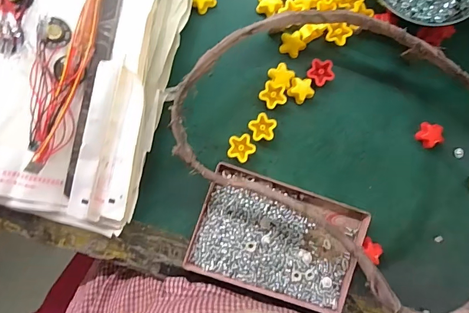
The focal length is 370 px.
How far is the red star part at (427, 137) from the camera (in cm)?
38.4
